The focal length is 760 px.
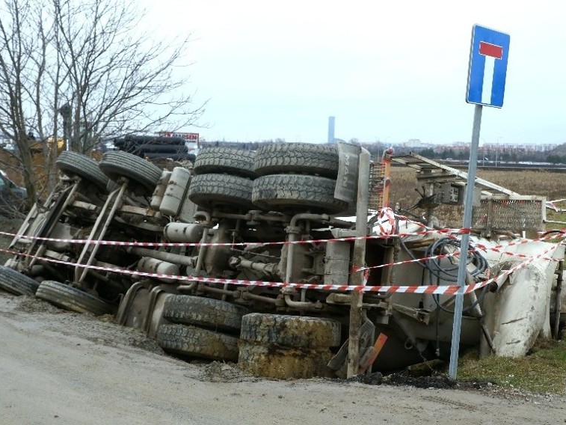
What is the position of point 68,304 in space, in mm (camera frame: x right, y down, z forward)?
(-2585, 1112, 9181)

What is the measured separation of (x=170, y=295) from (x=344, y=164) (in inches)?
92.6

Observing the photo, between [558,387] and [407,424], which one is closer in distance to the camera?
[407,424]

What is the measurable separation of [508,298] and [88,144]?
10.1m

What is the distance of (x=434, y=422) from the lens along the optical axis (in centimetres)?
483

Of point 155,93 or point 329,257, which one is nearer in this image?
point 329,257

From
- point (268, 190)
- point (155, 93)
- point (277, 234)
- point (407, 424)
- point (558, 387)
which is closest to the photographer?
point (407, 424)

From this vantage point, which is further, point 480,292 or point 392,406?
point 480,292

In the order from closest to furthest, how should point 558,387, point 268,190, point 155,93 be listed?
point 558,387 < point 268,190 < point 155,93

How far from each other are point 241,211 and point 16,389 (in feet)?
12.7

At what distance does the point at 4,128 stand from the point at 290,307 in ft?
30.3

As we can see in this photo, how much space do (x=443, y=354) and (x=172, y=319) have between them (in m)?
2.93

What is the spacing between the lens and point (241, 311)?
7830 millimetres

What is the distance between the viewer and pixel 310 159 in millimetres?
7290

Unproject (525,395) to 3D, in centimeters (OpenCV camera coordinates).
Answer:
(184, 139, 576)

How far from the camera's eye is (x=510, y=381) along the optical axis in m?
6.24

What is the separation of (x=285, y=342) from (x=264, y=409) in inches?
63.8

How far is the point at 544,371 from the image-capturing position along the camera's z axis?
662cm

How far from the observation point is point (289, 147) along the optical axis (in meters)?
7.39

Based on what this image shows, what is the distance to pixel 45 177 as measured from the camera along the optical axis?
589 inches

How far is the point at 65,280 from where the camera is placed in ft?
34.9

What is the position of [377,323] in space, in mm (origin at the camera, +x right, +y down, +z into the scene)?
(920, 1076, 7349)

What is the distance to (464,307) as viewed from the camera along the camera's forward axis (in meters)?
7.84
